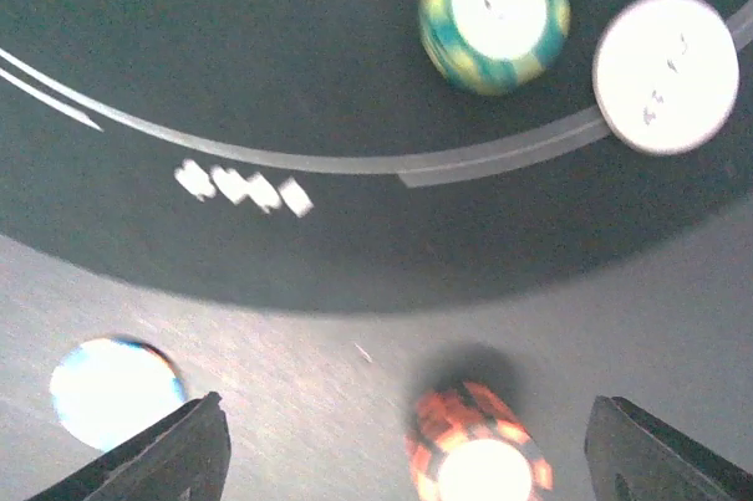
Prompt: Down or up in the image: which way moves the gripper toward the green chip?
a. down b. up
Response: b

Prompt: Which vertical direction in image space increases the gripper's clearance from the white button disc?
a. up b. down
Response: b

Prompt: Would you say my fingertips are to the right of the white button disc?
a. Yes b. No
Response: b

